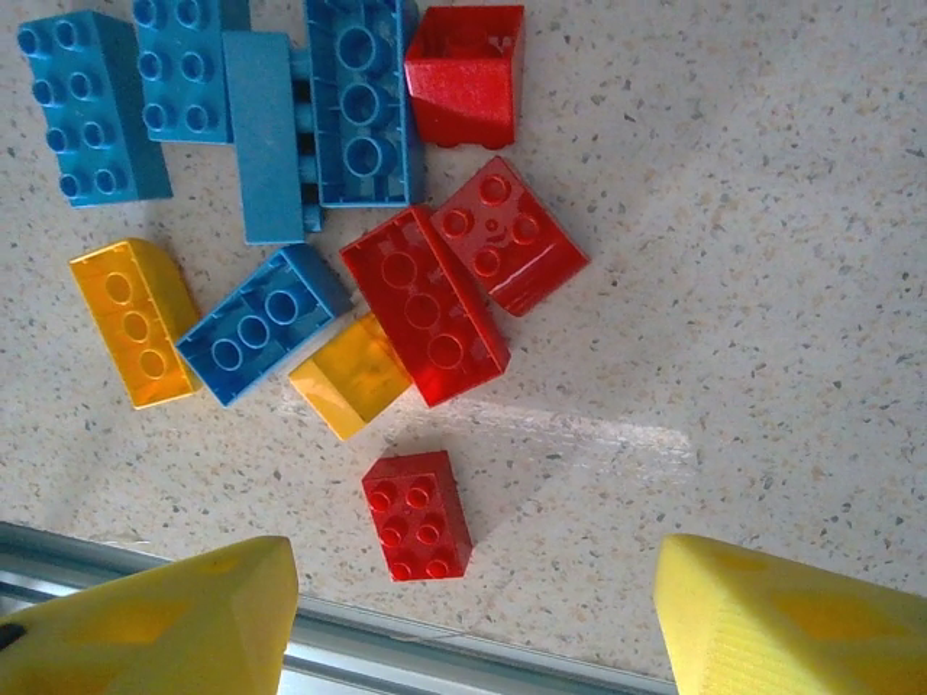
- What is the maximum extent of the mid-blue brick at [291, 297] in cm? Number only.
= 6.6
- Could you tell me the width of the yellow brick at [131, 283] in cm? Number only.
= 3.7
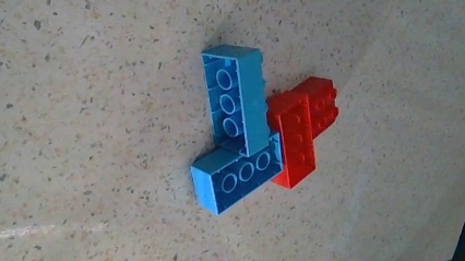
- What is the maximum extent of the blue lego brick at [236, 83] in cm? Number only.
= 6.8
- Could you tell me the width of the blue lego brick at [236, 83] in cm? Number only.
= 3.7
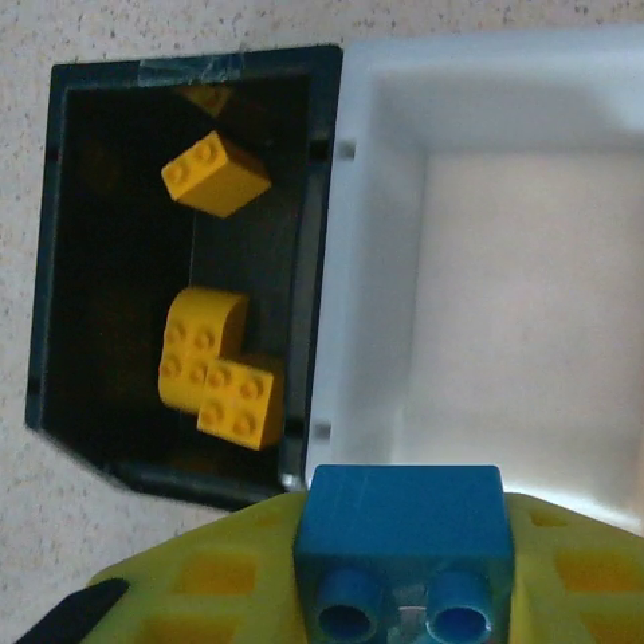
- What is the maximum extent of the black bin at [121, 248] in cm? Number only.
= 18.1
